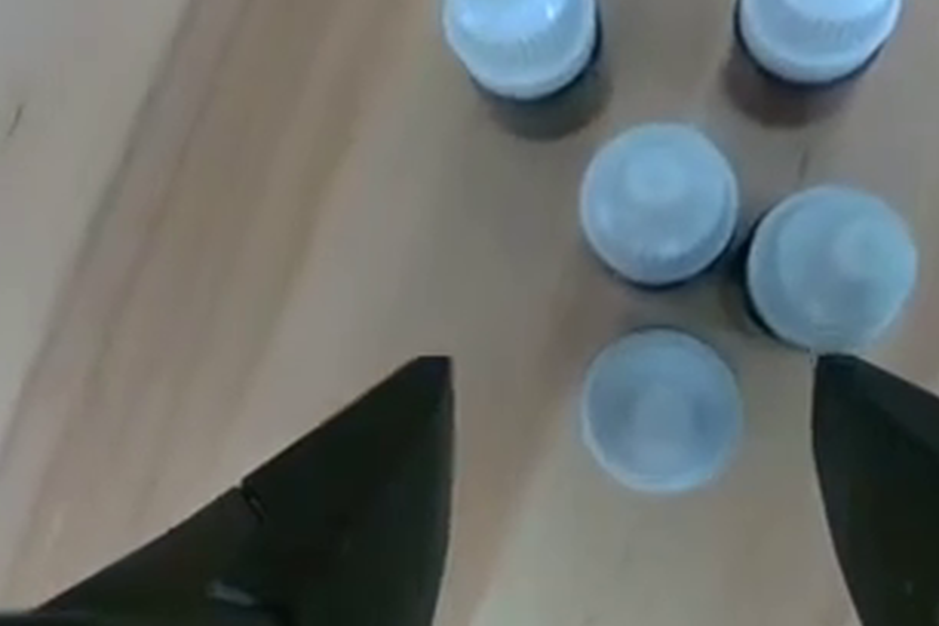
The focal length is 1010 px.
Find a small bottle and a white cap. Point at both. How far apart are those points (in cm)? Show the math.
Small bottle: pixel (520, 10), depth ≈ 10.6 cm
White cap: pixel (664, 394), depth ≈ 10.3 cm
Offset across the image ≈ 4.3 cm
Depth offset = 10.6 - 10.3 = 0.3 cm
Distance = sqrt(offset across the image^2 + depth offset^2) = sqrt(4.3^2 + 0.3^2) = 4.3 cm
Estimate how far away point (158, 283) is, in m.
0.150
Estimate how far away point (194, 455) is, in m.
0.146
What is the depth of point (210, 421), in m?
0.146
